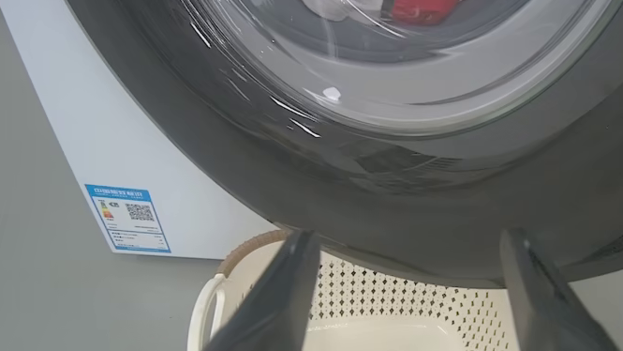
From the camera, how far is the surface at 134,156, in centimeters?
It's about 51.7 cm away.
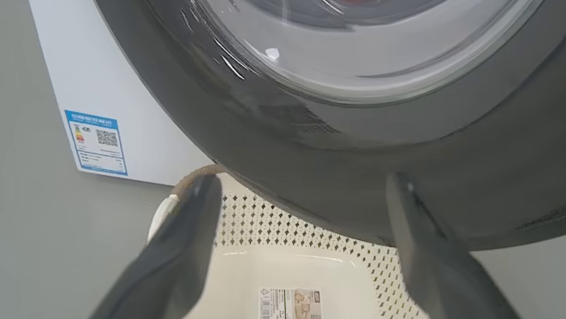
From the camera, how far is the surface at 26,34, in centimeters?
It's about 89.3 cm away.
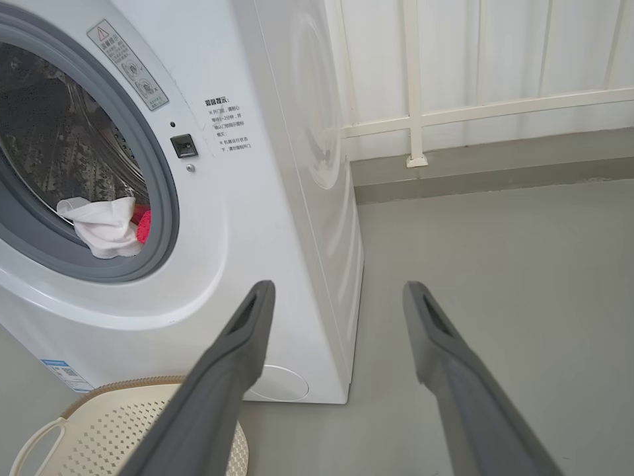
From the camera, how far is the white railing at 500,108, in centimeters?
It's about 111.7 cm away.
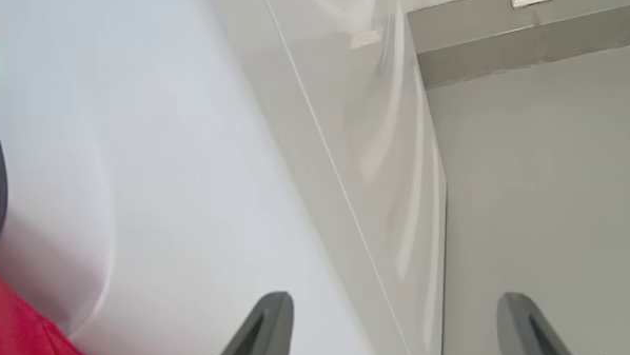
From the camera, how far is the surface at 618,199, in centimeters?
It's about 62.0 cm away.
